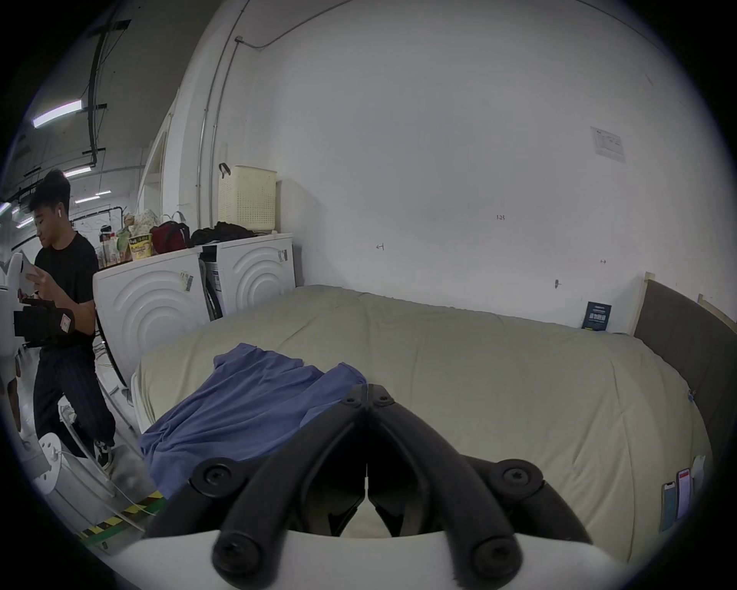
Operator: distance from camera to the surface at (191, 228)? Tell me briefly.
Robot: Depth: 1.39 meters.
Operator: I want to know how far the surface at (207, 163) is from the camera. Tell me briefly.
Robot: 1.34 meters or so.
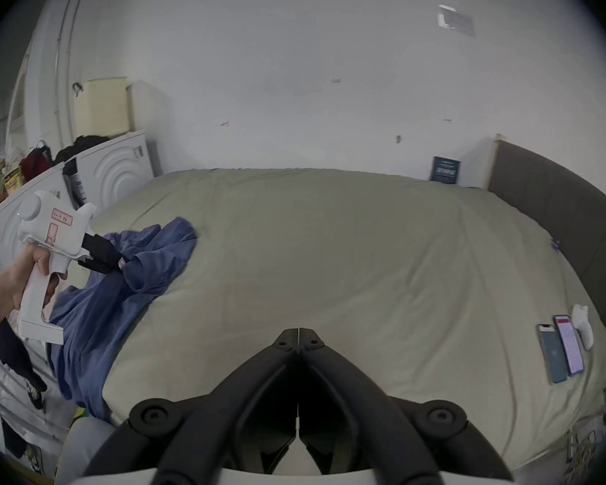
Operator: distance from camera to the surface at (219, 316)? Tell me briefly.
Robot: Depth: 0.31 meters.
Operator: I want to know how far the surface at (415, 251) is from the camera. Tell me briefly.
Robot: 0.44 meters or so.
